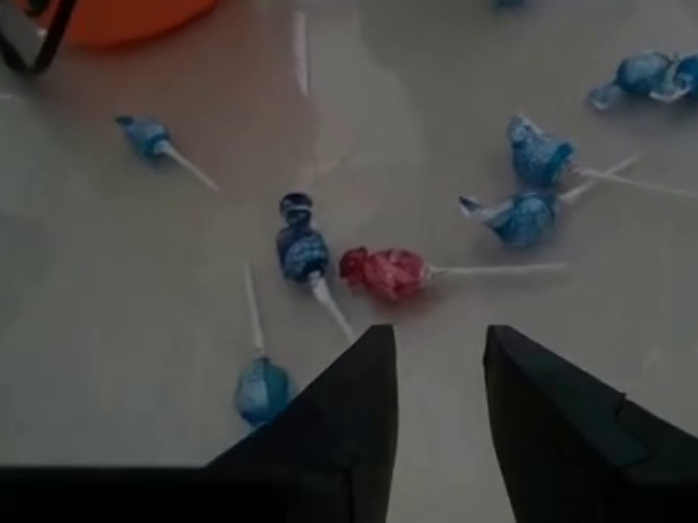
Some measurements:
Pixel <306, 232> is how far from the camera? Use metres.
0.232
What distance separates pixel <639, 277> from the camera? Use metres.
0.201
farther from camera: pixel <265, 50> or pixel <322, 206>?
pixel <265, 50>
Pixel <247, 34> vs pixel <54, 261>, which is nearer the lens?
pixel <54, 261>
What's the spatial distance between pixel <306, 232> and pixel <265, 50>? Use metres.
0.173
